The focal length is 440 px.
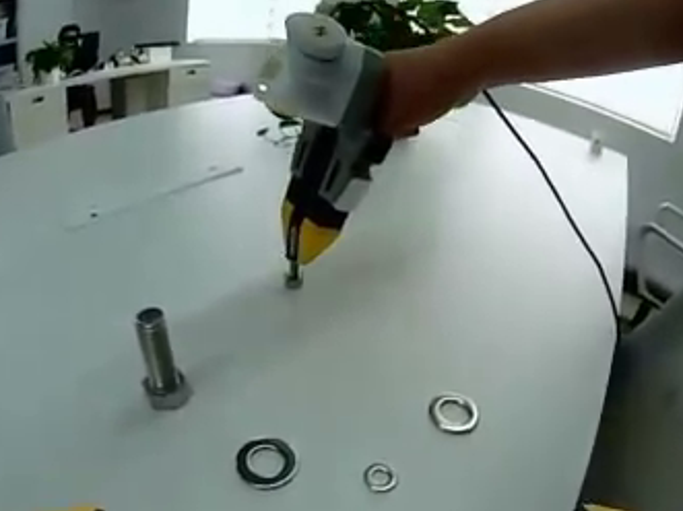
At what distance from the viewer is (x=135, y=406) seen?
246 millimetres

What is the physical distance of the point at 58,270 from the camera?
0.378m

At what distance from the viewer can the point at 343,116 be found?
0.287 metres

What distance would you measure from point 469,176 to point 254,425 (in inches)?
26.81

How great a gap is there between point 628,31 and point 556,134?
1.557 m

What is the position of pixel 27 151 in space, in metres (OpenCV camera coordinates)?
(-0.706, -0.272, 0.794)

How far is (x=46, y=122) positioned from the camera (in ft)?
6.238

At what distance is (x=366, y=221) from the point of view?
541 millimetres

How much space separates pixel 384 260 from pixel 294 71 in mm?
240

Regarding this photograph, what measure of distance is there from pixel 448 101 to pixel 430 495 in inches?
10.47

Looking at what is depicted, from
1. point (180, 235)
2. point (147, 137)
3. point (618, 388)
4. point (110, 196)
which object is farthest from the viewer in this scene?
point (147, 137)

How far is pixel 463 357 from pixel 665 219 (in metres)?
1.994

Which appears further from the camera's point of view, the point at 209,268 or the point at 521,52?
the point at 209,268

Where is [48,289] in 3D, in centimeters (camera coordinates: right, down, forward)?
(-28.0, 2.2, 34.9)

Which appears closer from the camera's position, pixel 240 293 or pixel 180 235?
pixel 240 293

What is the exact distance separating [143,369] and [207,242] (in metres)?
0.199

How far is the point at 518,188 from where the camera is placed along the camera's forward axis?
0.792 m

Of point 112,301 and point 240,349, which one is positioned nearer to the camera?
point 240,349

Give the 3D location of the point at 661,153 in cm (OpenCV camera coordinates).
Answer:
(172.5, -63.6, 187.3)

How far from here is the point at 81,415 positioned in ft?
0.759

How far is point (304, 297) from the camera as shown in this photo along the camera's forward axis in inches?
14.90

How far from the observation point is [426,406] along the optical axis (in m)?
0.278

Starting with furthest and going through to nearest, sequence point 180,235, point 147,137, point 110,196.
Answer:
point 147,137
point 110,196
point 180,235
